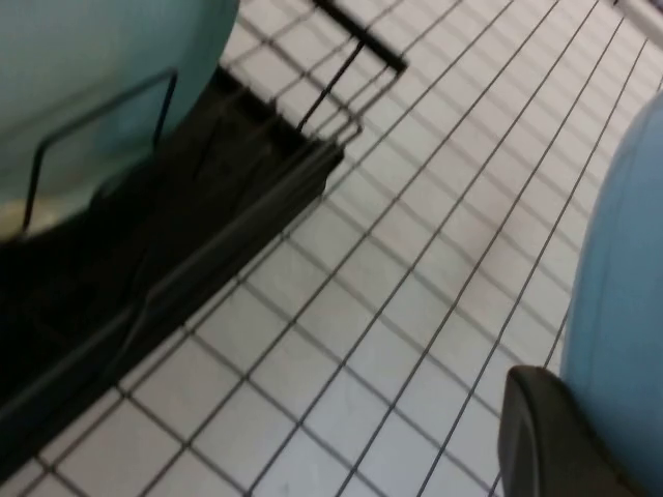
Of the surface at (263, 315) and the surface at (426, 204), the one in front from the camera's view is the surface at (263, 315).
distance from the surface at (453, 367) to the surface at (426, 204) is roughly 155 mm
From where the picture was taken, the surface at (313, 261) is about 485 mm away.
